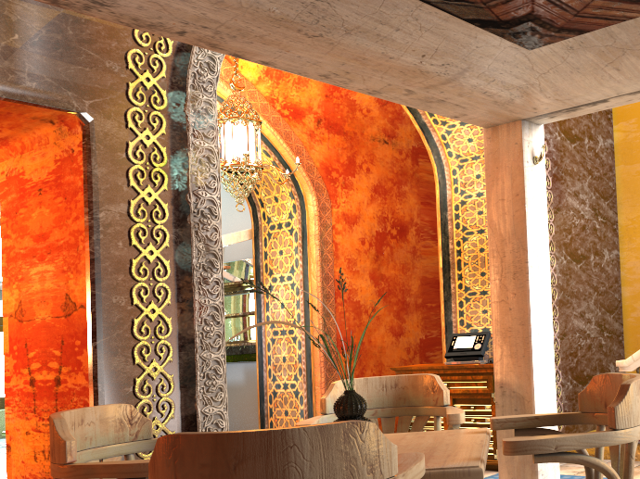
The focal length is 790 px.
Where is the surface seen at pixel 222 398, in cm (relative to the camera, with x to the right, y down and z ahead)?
(-58, 99, 510)

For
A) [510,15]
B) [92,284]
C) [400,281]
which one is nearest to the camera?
[510,15]

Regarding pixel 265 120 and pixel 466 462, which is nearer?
pixel 466 462

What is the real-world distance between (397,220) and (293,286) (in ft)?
6.11

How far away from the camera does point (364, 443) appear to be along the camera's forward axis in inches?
79.2

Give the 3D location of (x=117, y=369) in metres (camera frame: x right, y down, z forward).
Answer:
(-1.10, 0.74, 4.80)

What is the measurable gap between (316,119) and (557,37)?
734 centimetres

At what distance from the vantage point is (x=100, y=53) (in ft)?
16.4

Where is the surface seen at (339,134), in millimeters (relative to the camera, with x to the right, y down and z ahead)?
(256, -1360, 10660)

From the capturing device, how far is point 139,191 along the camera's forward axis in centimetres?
502

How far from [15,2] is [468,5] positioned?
9.16 feet

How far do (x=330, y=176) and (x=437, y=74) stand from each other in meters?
7.12

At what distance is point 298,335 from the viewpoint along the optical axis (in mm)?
10198

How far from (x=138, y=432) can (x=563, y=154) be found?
6155mm

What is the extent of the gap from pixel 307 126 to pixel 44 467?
608cm

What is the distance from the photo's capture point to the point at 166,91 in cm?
524

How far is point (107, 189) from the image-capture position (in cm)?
491

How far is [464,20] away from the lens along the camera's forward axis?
3036 millimetres

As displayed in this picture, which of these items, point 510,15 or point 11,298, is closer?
point 510,15

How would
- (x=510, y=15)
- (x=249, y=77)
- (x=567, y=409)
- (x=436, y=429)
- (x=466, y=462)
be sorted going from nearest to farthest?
(x=466, y=462) < (x=510, y=15) < (x=436, y=429) < (x=567, y=409) < (x=249, y=77)

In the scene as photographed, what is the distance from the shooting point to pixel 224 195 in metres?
12.5

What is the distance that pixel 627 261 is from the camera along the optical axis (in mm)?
8976

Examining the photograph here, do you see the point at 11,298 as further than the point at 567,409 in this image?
No
